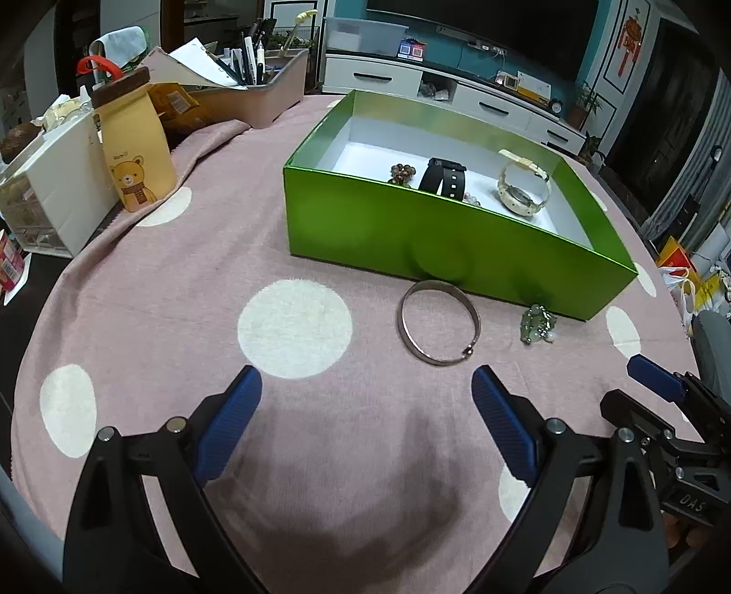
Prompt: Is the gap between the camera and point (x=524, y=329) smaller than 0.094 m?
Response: nope

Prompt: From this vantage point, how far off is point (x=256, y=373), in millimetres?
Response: Approximately 108 mm.

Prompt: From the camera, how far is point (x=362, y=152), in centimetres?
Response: Point (x=362, y=152) sits about 30.0 cm away.

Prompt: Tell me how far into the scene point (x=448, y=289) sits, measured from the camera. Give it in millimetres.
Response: Around 196 mm.

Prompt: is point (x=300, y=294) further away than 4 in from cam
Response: yep

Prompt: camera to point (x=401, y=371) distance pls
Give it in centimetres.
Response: It's roughly 16.0 cm from the lens.

